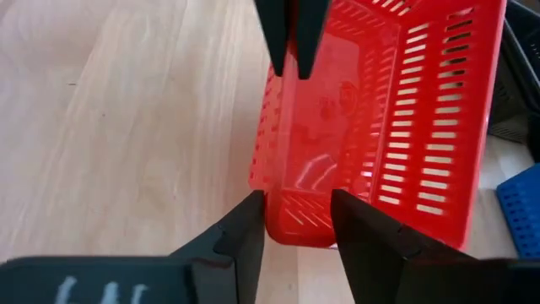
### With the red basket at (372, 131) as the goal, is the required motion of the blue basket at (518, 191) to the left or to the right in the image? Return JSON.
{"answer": "left"}

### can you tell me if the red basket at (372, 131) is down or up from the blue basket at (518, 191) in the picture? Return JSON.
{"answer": "up"}

